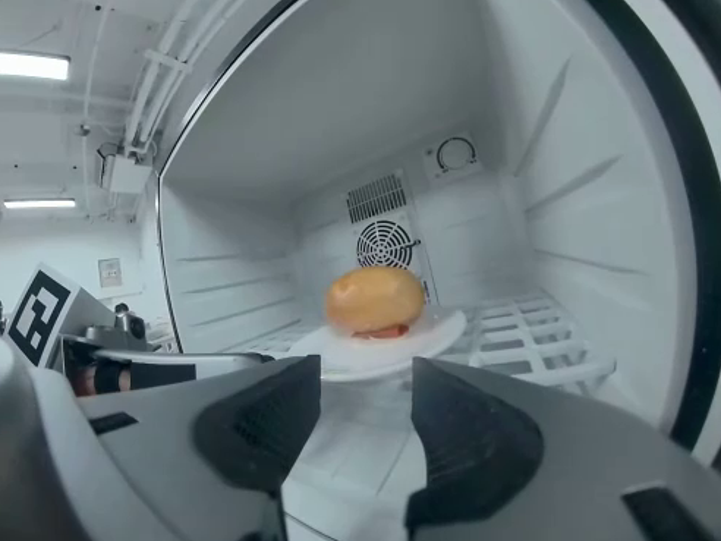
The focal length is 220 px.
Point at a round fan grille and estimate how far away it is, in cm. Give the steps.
Location: (384, 242)
Edge pixels: (358, 242), (414, 244)
Size in the image = √((414 - 358)² + (244 - 242)²) = 56 px
Physical size ≈ 7.9 cm
Distance from the camera = focal length · physical size / size in the image = 220 · 7.9 / 56 = 31.0 cm
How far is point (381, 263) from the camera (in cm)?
29.7
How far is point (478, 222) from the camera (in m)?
0.241
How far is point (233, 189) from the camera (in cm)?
28.5
